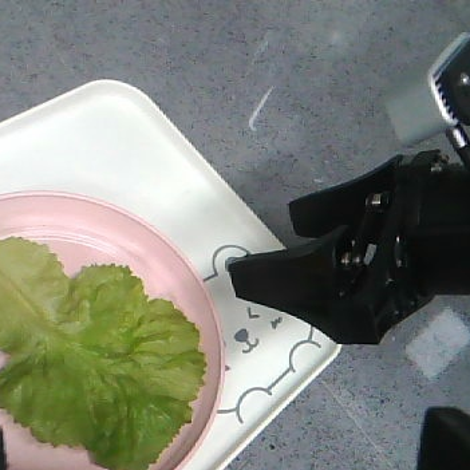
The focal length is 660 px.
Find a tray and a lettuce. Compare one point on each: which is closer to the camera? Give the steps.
Tray: at (98, 141), depth ≈ 46.3 cm
Lettuce: at (101, 375), depth ≈ 37.8 cm
Depths: 37.8 < 46.3
Closer to the camera: lettuce
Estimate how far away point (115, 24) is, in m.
0.521
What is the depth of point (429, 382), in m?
0.479
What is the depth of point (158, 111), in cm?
48.3
